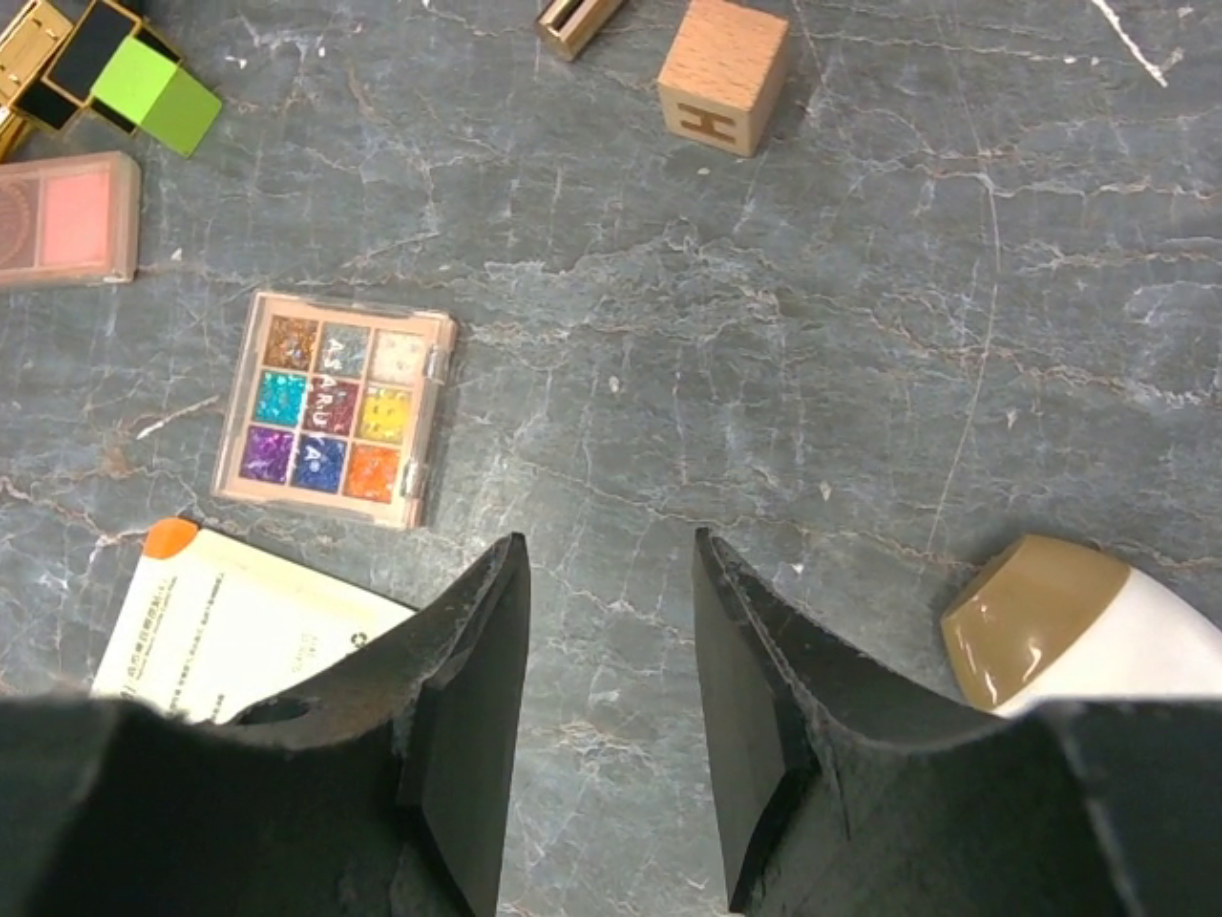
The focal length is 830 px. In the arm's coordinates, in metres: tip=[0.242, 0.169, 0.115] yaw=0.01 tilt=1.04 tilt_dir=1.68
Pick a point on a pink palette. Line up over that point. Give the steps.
Pink palette: pixel (29, 224)
Going straight down, the gripper lands at: (673, 565)
Gap right in the image ~ -0.230 m
Gap up in the image ~ 0.122 m
Image right, in the arm's axes = (cos(yaw), sin(yaw)) = (cos(0.01), sin(0.01)) = (1.000, 0.010)
Image up, in the arm's axes = (-sin(yaw), cos(yaw)) = (-0.010, 1.000)
Move = gap right * image right + gap up * image up = -0.230 * (1.000, 0.010) + 0.122 * (-0.010, 1.000) = (-0.231, 0.120) m
Goal = tip + move = (0.242, 0.169) + (-0.231, 0.120) = (0.011, 0.289) m
Distance to move = sqrt((-0.231)**2 + 0.120**2) = 0.260 m
Lined up before the move (within 0.02 m)? 0.260 >= 0.02, so no
